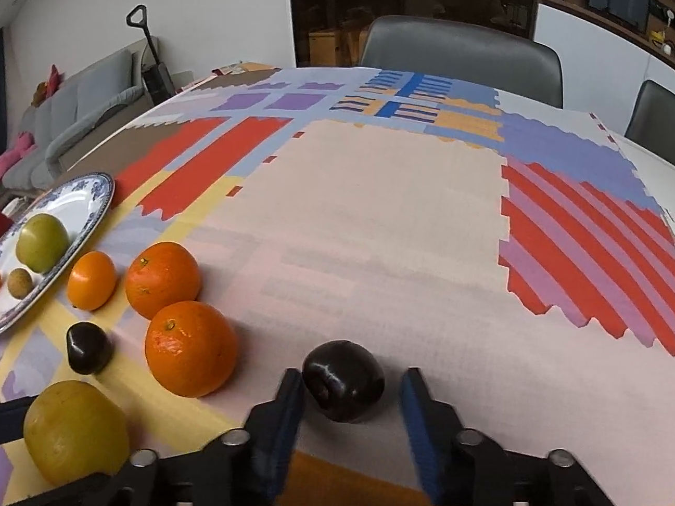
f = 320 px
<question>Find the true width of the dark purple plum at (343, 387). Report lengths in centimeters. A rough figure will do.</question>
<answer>I'd put it at 3 cm.</answer>
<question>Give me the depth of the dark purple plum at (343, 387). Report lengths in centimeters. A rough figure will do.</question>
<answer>About 10 cm.</answer>
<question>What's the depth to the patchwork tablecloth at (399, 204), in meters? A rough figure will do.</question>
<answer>I'd estimate 0.20 m.</answer>
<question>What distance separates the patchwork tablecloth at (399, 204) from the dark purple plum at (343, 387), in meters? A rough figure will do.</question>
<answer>It's about 0.14 m.</answer>
